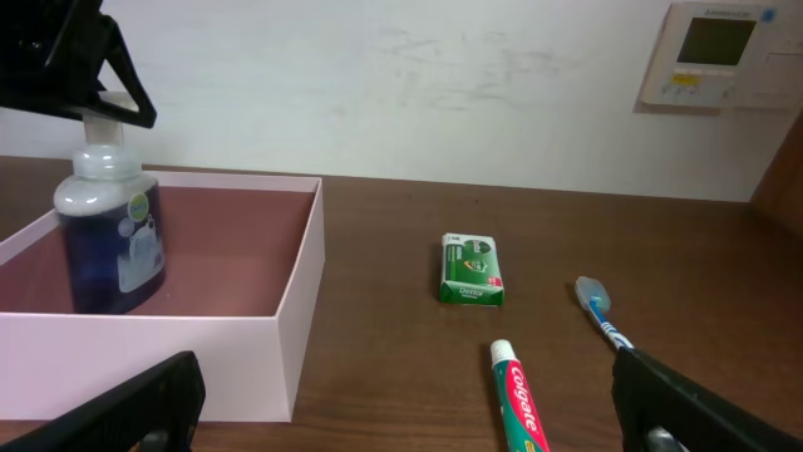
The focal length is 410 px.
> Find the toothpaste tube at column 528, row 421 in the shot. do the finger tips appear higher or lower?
higher
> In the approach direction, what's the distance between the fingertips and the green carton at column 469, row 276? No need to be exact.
25 centimetres
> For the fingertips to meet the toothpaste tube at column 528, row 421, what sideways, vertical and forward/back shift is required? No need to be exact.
8 centimetres right / 15 centimetres down / 11 centimetres forward
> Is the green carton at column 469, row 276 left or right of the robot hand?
right
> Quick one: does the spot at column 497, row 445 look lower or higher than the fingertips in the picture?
lower
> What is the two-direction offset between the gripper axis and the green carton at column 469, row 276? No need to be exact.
6 centimetres right / 13 centimetres down
